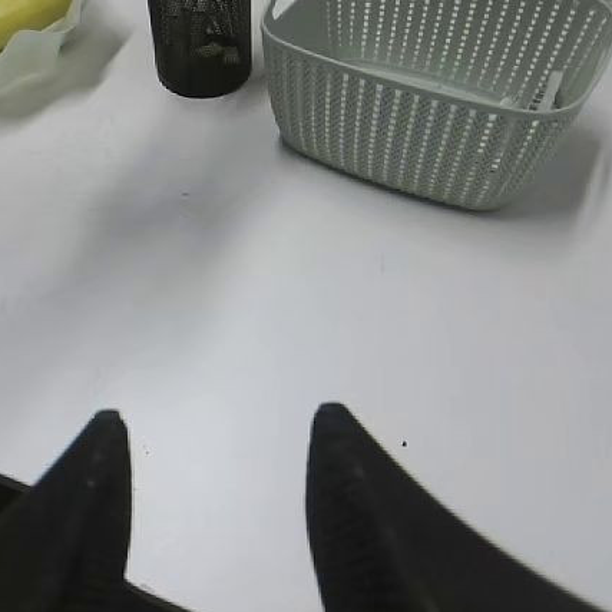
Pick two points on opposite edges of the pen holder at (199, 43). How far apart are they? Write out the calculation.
Actual size ≈ 7.2 cm
Edges: (155, 49), (251, 49)
Apparent size = 251 - 155 = 96 px
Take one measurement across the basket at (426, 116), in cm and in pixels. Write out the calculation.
Actual size ≈ 18.6 cm
Edges: (271, 105), (582, 105)
Apparent size = 582 - 271 = 311 px
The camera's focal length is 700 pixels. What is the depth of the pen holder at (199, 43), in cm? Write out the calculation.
Distance from the camera = focal length * actual size / apparent size = 700 * 7.2 / 96 = 52.5 cm
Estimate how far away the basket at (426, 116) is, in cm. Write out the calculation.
Distance from the camera = focal length * actual size / apparent size = 700 * 18.6 / 311 = 41.9 cm
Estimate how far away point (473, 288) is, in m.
0.416
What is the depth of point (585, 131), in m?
0.499
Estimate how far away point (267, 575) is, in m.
0.320
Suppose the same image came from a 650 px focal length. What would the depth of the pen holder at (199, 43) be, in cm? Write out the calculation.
Distance from the camera = focal length * actual size / apparent size = 650 * 7.2 / 96 = 48.8 cm
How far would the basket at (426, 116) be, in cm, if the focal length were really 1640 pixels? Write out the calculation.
Distance from the camera = focal length * actual size / apparent size = 1640 * 18.6 / 311 = 98.1 cm
